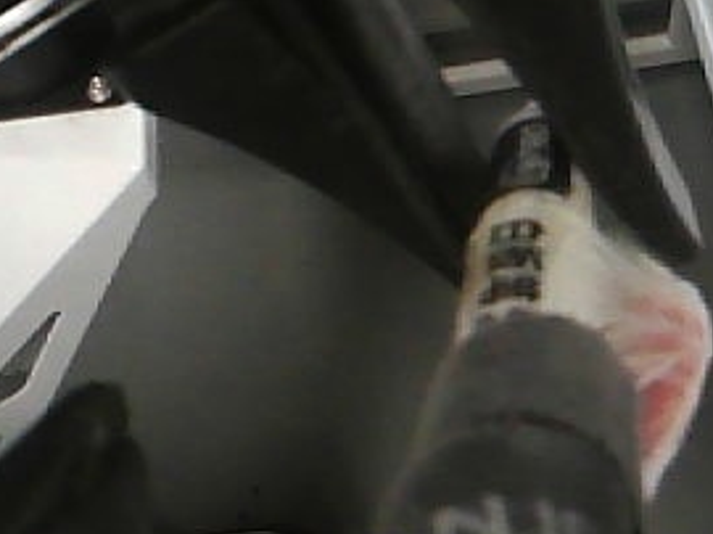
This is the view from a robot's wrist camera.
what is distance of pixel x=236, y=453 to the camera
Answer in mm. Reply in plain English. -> The range from the camera to pixel x=236, y=453 is 1233 millimeters.
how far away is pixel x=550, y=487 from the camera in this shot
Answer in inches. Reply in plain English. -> The range from the camera to pixel x=550, y=487 is 3.9 inches.
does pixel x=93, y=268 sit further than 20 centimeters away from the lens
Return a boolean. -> True
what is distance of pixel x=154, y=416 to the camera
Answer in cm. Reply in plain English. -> Along the camera's viewing axis, pixel x=154, y=416 is 125.6 centimeters out.
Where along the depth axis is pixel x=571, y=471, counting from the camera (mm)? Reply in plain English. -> Along the camera's viewing axis, pixel x=571, y=471 is 101 millimeters out.
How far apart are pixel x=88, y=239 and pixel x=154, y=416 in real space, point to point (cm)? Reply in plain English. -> Between pixel x=88, y=239 and pixel x=154, y=416, the distance is 80.1 centimeters.
